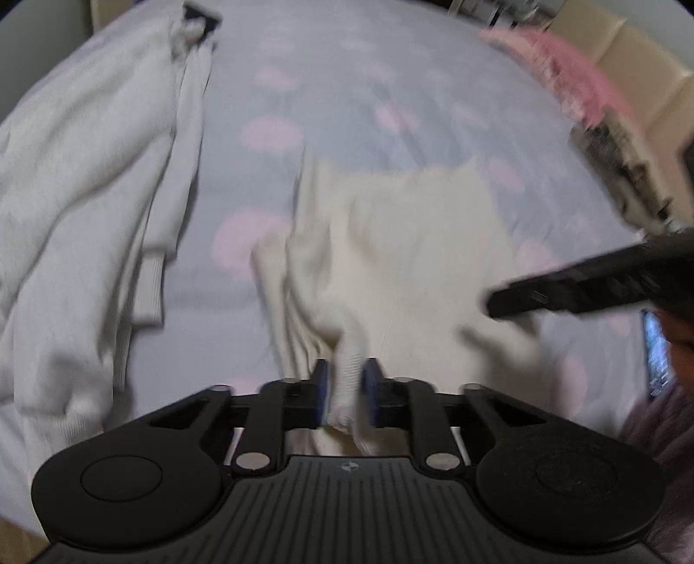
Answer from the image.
the surface at (247, 202)-the grey sweatshirt at pixel (87, 181) closer to camera: The grey sweatshirt at pixel (87, 181)
the surface at (547, 209) depth value: 39.5cm
viewer distance to the surface at (95, 197): 19.0cm
range to the surface at (317, 138): 33.6cm
distance from the surface at (315, 70) to the grey sweatshirt at pixel (87, 181): 38.3cm
measured distance the surface at (589, 119) to the surface at (247, 202): 109.1cm
farther from camera (the surface at (160, 69) vs the surface at (315, 70)): The surface at (315, 70)
